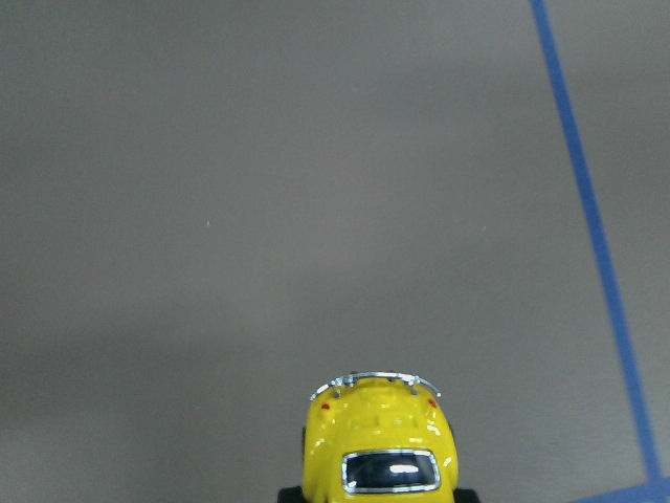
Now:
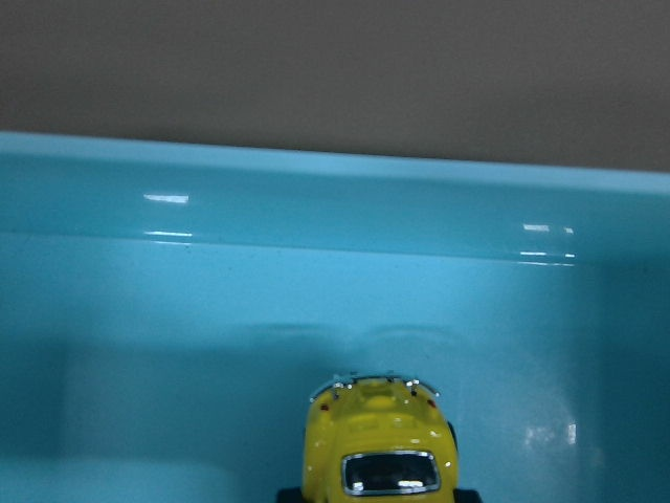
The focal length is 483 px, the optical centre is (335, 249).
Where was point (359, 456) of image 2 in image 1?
moved
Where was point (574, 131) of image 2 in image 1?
out of view
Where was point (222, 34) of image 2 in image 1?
out of view
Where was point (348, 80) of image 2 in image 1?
out of view
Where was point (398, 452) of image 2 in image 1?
moved
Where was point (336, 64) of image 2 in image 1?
out of view
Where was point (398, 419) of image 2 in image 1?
moved
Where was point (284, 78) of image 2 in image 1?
out of view
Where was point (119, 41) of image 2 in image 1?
out of view
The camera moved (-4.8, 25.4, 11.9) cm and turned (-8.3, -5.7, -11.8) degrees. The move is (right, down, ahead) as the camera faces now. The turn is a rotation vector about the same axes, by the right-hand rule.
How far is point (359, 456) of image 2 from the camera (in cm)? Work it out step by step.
Same point in image 1: it moved, so can't triangulate
Depth by eye ≈ 12.2 cm
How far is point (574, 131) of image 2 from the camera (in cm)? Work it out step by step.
Same point in image 1: out of view, so can't triangulate
Depth by eye ≈ 20.9 cm
